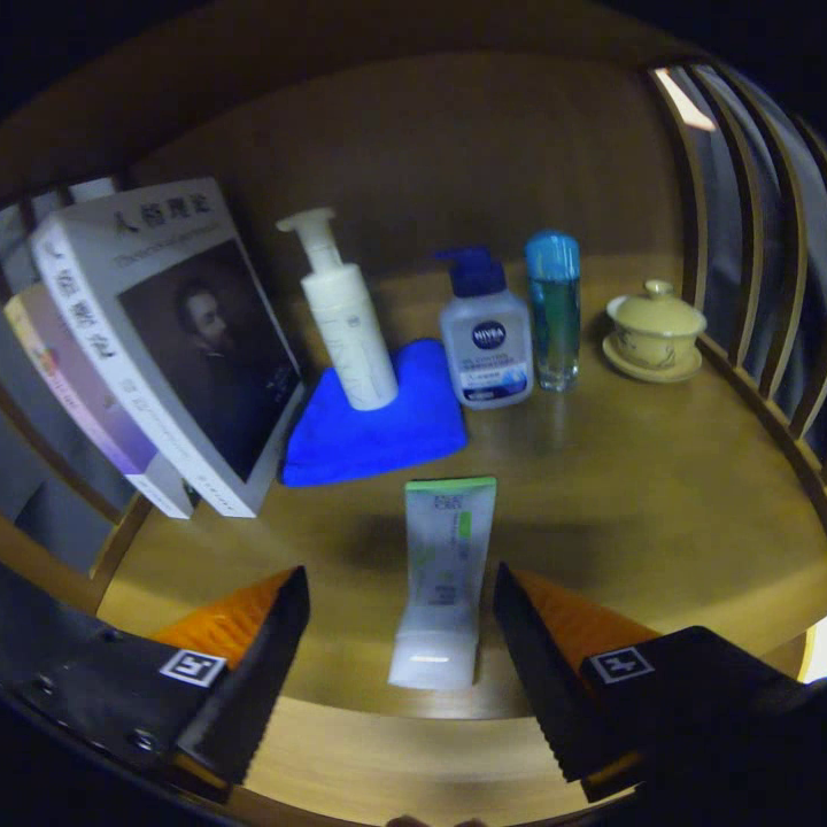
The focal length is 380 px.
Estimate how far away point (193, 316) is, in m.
0.212
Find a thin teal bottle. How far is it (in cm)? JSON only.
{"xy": [554, 262], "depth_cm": 19.9}
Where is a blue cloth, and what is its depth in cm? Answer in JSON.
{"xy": [349, 443], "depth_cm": 25.9}
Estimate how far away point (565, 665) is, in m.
0.071
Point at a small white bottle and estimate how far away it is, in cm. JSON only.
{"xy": [334, 288], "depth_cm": 23.2}
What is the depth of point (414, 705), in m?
0.134
